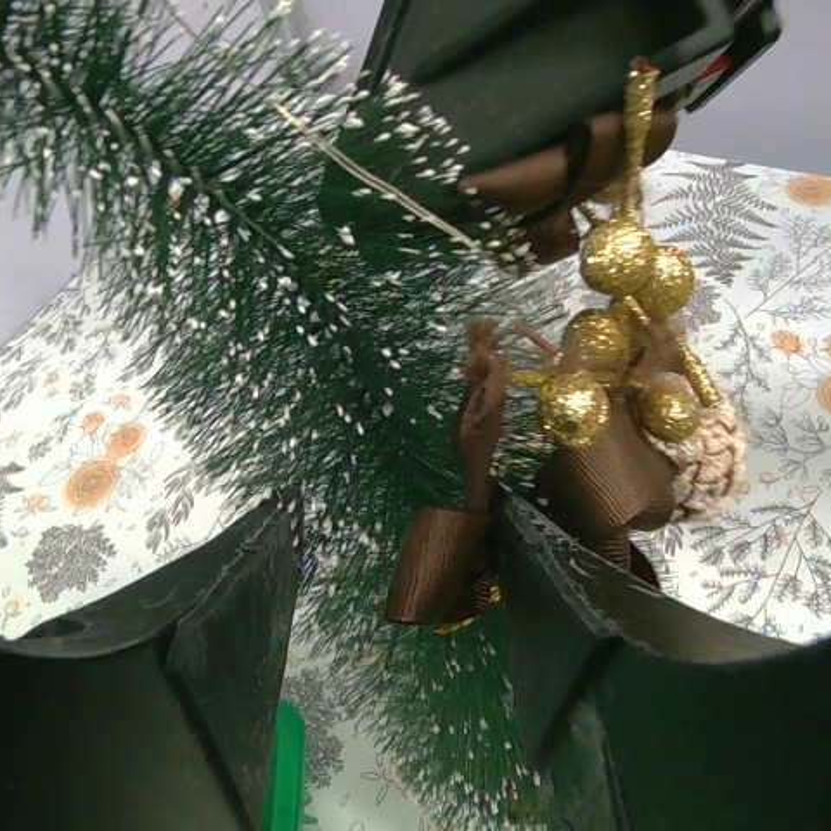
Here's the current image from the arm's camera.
In this picture, the green tray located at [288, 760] is left of the gripper or right?
=> Left, judging by the image.
How far is the fingertip position from the ribbed gold ball located at [669, 293]? [inches]
=> Looks like 2.9 inches.
Can you tell how far the green tray is from the camera? [inches]
=> About 12.1 inches.
